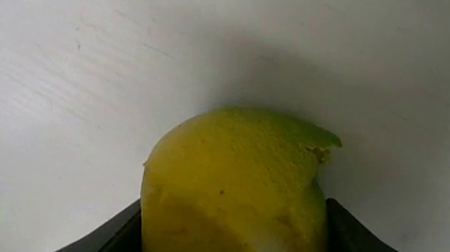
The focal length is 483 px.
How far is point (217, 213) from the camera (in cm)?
11.0
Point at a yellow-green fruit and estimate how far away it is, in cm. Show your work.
Location: (235, 218)
Opposite edges: (141, 232), (325, 246)
Size in pixels = √((325 − 141)² + (246 − 232)²) = 185 px
Actual size ≈ 4.6 cm
Distance = focal length × actual size ÷ size in pixels = 483 × 4.6 ÷ 185 = 12.0 cm
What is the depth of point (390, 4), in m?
0.110
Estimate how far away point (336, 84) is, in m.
0.129
